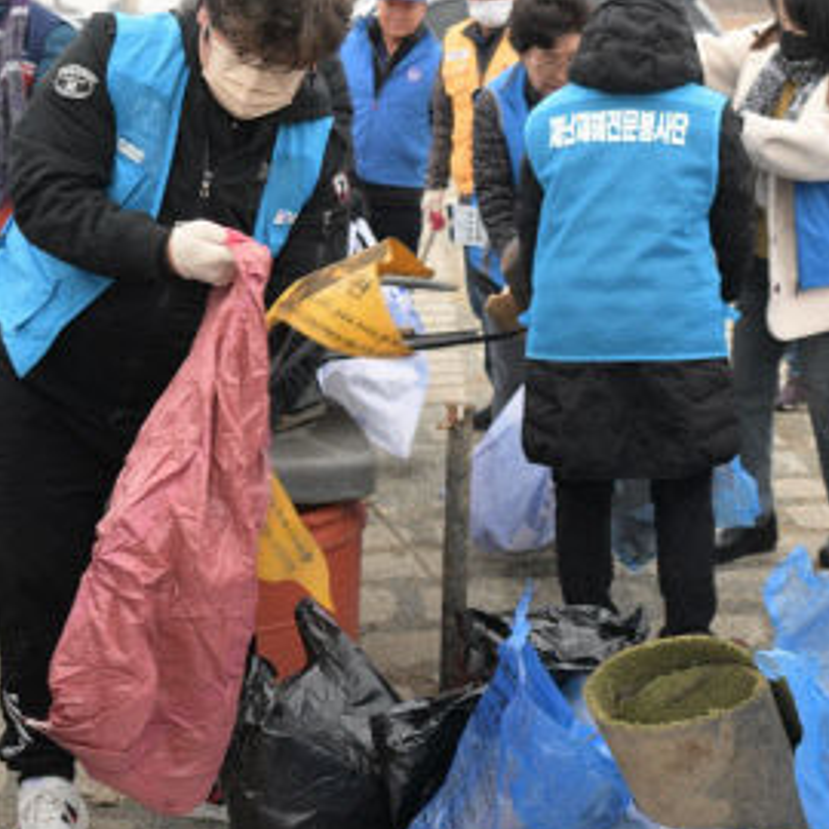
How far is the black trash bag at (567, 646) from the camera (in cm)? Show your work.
Edges: (464, 629), (647, 634)
Real span ≈ 38.6 cm
Apparent span = √((647 − 464)² + (634 − 629)²) = 183 px
Focal length ≈ 1330 px
Distance from the camera = focal length × real span ÷ apparent span = 1330 × 38.6 ÷ 183 = 280.5 cm
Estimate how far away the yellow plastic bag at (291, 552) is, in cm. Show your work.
Edges: (269, 475), (331, 613)
Real span ≈ 32.6 cm
Apparent span = √((331 − 269)² + (613 − 475)²) = 151 px
Distance from the camera = focal length × real span ÷ apparent span = 1330 × 32.6 ÷ 151 = 287.1 cm
